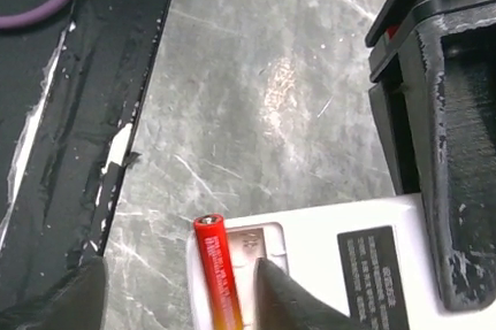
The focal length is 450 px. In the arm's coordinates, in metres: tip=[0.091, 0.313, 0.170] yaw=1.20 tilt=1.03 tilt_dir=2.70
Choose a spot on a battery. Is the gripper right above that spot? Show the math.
Battery: pixel (211, 231)
Where the gripper would land: (161, 276)
Gap right in the image ~ 0.009 m
Gap up in the image ~ 0.012 m
Image right, in the arm's axes = (cos(yaw), sin(yaw)) = (cos(1.20), sin(1.20)) = (0.362, 0.932)
Image up, in the arm's axes = (-sin(yaw), cos(yaw)) = (-0.932, 0.362)
Move = gap right * image right + gap up * image up = 0.009 * (0.362, 0.932) + 0.012 * (-0.932, 0.362) = (-0.008, 0.013) m
New position = tip + move = (0.091, 0.313) + (-0.008, 0.013) = (0.083, 0.326) m
Distance to move = sqrt((-0.008)**2 + 0.013**2) = 0.015 m
Lined up (within 0.02 m)? 0.015 < 0.02, so yes
